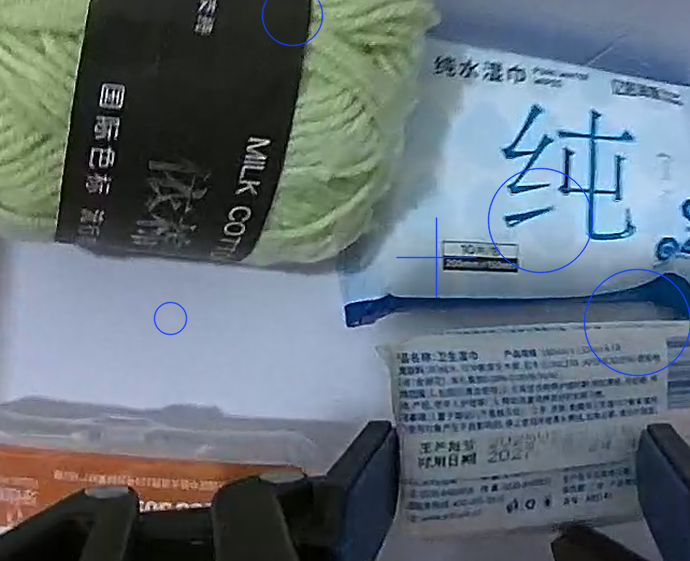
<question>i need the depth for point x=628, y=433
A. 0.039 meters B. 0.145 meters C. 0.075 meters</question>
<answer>B</answer>
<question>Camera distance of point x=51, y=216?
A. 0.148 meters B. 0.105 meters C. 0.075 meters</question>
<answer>A</answer>
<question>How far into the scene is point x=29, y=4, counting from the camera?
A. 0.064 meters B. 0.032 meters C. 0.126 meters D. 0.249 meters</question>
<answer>C</answer>
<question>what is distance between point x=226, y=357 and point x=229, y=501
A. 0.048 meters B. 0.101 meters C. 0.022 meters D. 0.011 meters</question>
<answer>B</answer>
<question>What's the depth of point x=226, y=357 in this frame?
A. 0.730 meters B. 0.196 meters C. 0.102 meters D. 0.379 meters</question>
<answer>B</answer>
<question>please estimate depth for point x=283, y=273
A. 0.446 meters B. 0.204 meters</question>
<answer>B</answer>
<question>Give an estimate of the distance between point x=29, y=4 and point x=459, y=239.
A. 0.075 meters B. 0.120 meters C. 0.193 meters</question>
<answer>B</answer>
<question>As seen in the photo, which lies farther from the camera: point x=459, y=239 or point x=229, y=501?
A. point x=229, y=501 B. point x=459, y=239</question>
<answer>B</answer>
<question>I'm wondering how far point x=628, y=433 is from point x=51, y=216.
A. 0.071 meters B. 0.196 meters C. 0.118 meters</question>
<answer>C</answer>
